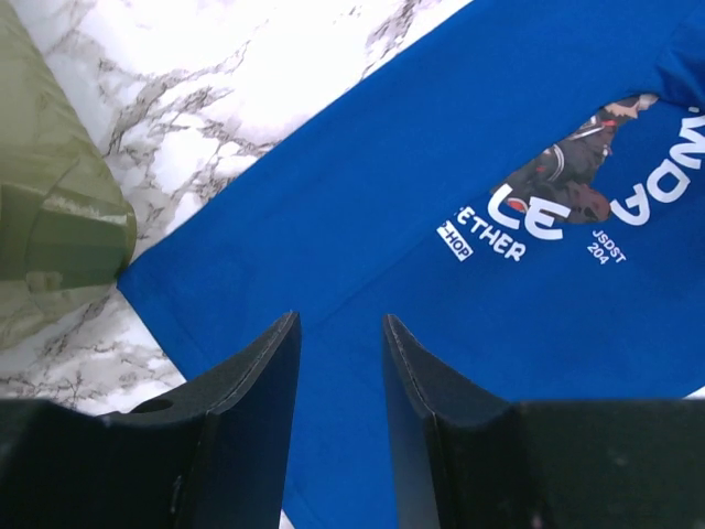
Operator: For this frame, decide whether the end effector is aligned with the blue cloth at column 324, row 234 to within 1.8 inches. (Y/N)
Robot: N.
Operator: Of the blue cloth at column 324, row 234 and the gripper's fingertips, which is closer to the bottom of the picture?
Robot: The gripper's fingertips.
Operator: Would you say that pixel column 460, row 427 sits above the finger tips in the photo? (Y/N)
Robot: N.
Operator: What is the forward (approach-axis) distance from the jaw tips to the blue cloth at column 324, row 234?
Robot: Approximately 15.2 centimeters.
